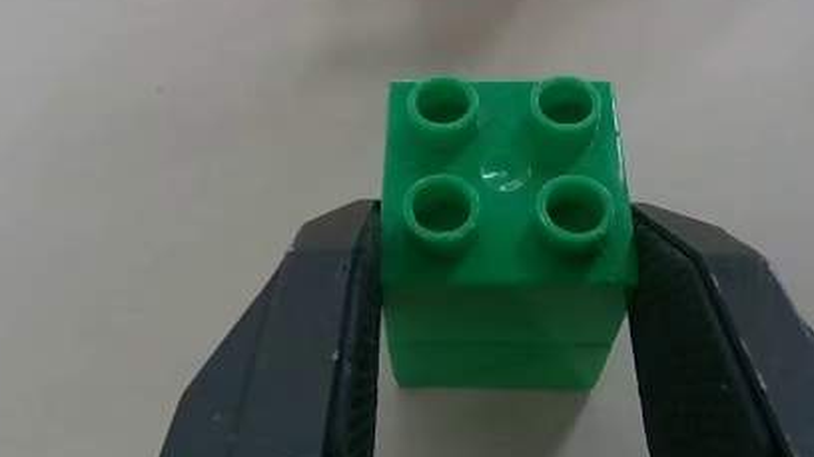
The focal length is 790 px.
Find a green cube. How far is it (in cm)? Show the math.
Pixel: (507, 222)
Edge pixels: (384, 232), (631, 232)
Span in the image = 631 − 384 = 247 px
Real span ≈ 2.8 cm
Distance = focal length × real span / span in the image = 790 × 2.8 / 247 = 9.0 cm
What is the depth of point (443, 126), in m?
0.091
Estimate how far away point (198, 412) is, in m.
0.061
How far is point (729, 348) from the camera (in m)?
0.066
